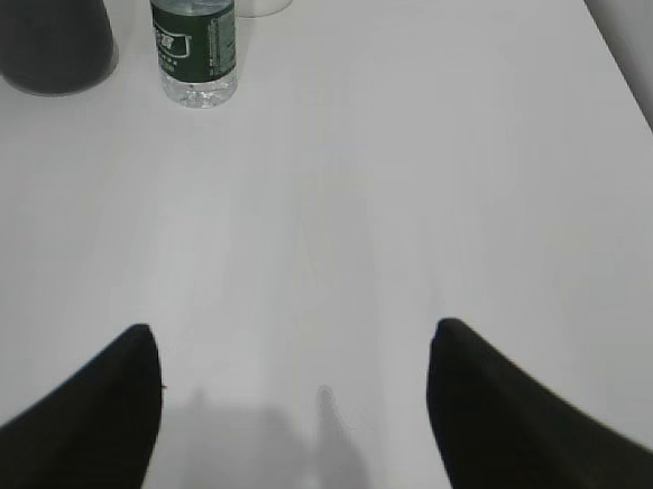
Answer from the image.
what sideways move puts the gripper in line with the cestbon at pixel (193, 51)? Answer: 6.4 cm to the left
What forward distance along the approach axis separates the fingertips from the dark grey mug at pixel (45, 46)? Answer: 30.1 cm
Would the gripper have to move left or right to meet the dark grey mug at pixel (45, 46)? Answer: left
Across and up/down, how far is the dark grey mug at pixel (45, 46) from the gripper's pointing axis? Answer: 16.5 cm to the left, then 4.3 cm up
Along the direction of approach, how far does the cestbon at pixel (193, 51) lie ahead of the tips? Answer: 29.3 cm
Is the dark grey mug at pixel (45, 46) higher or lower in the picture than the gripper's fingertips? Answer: higher
